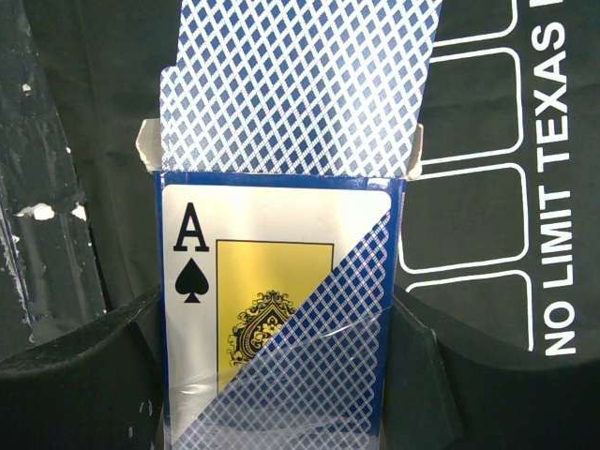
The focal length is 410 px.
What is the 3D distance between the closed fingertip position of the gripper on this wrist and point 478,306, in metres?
0.22

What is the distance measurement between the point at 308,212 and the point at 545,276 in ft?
0.89

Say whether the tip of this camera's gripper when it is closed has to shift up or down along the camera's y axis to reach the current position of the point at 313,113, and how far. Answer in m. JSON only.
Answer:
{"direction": "up", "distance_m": 0.049}

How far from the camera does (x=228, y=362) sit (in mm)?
113

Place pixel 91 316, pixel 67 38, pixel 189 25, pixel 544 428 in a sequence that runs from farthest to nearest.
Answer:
pixel 91 316, pixel 67 38, pixel 189 25, pixel 544 428

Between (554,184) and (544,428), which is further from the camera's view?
(554,184)

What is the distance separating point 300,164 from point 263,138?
0.01 m

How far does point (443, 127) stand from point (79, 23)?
26.6 centimetres

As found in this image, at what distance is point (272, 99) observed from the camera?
0.335ft

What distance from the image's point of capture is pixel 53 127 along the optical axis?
289mm

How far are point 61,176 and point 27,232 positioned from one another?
5.2 centimetres

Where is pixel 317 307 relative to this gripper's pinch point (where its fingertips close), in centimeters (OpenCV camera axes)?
(1.3, 0.2, -3.8)

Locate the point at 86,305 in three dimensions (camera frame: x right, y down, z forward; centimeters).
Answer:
(-16.8, 6.3, 31.0)

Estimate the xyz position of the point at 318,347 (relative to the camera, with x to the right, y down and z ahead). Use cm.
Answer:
(0.5, 3.4, 11.3)

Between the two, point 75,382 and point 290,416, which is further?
point 290,416

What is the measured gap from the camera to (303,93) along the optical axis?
10.2cm

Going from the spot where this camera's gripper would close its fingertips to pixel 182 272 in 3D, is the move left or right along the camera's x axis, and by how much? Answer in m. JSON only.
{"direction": "left", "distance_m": 0.023}

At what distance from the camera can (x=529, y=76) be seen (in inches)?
11.21

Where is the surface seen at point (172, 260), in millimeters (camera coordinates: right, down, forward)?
(-34, 9, 107)

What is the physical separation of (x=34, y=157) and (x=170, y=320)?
25.6 centimetres

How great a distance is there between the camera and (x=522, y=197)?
29.7 cm

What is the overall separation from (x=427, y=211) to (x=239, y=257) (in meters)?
0.22

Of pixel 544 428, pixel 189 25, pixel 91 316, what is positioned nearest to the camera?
pixel 544 428

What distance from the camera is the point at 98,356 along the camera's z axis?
3.15 inches

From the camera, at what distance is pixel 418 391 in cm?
9.8

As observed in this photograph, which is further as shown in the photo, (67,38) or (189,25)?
(67,38)

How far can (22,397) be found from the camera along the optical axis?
0.06m
